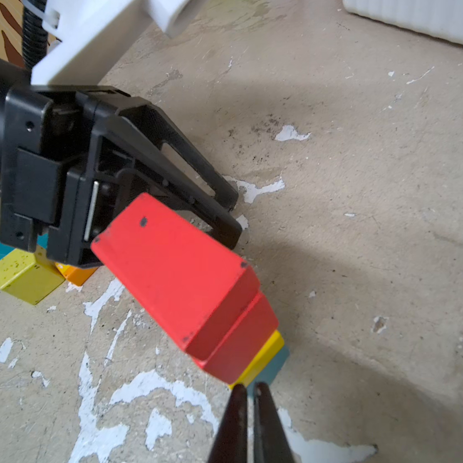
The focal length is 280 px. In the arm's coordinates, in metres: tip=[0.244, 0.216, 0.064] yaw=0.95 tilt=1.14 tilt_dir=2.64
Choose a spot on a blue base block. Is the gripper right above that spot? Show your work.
Blue base block: pixel (272, 366)
Spot straight below the gripper: (275, 421)
Error right in the image ≈ 0.003 m
Error up in the image ≈ 0.020 m
Image right, in the arm's axes = (cos(yaw), sin(yaw)) = (cos(0.95), sin(0.95)) = (0.582, 0.813)
Image up, in the arm's axes = (-sin(yaw), cos(yaw)) = (-0.813, 0.582)
Move = error right · image right + error up · image up = 0.003 · (0.582, 0.813) + 0.020 · (-0.813, 0.582) = (-0.015, 0.014) m
Goal = tip + move = (0.244, 0.216) + (-0.015, 0.014) = (0.229, 0.230) m
Length of the move = √((-0.015)² + 0.014²) = 0.021 m
Lined up (within 0.02 m)? 0.021 ≥ 0.02, so no
